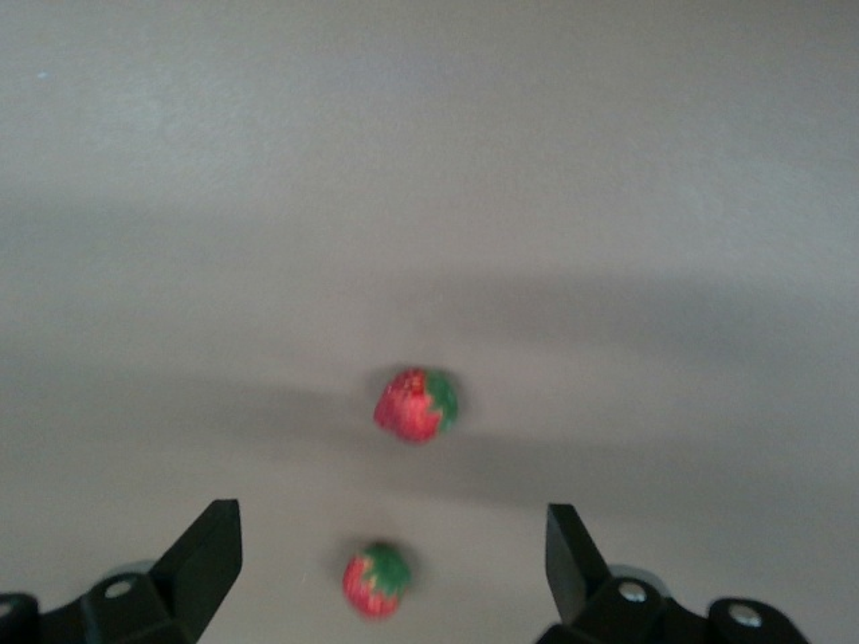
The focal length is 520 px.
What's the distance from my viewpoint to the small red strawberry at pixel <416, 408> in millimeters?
223
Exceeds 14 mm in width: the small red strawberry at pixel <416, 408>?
yep
